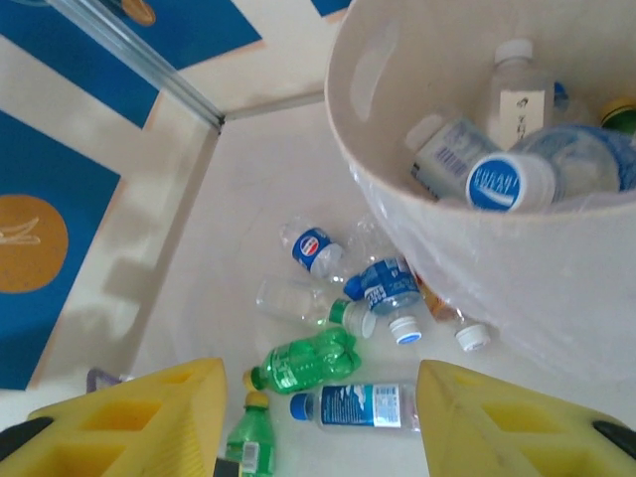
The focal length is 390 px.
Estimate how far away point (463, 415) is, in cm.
6.7
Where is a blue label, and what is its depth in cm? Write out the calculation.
Position in the image: (363, 405)
Opposite edges: (360, 386), (360, 425)
Size in pixels = 425 - 386 = 39 px
Real size ~ 3.9 cm
Depth = focal length * real size / size in pixels = 390 * 3.9 / 39 = 39.0 cm
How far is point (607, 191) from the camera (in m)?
0.165
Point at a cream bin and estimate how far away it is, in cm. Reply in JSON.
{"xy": [342, 110], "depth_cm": 25.5}
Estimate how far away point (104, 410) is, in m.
0.069
